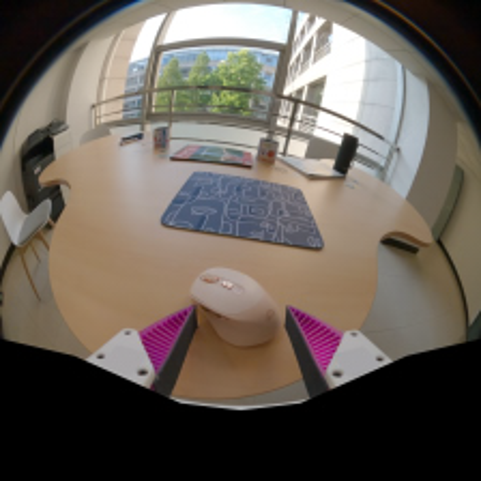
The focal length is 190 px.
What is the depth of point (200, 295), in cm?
18.9
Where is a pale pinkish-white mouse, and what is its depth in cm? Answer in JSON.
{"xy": [237, 303], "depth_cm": 17.8}
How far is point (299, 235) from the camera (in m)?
0.34
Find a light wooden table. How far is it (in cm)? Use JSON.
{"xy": [108, 248], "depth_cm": 24.6}
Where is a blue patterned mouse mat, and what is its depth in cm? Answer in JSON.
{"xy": [241, 209], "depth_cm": 37.3}
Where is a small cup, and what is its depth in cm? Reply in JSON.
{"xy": [267, 149], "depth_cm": 60.5}
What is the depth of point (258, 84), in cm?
145.7
